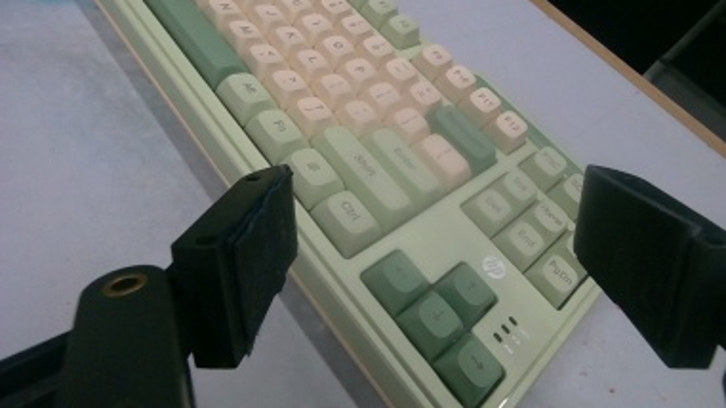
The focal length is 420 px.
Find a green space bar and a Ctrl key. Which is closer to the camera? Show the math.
Green space bar: pixel (214, 60), depth: about 17.7 cm
Ctrl key: pixel (351, 229), depth: about 14.8 cm
Compare the depths: 14.8 < 17.7
Answer: Ctrl key
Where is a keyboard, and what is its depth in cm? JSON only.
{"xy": [303, 79], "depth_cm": 19.4}
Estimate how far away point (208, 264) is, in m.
0.063
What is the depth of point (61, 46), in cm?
18.7
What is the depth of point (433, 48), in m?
0.229
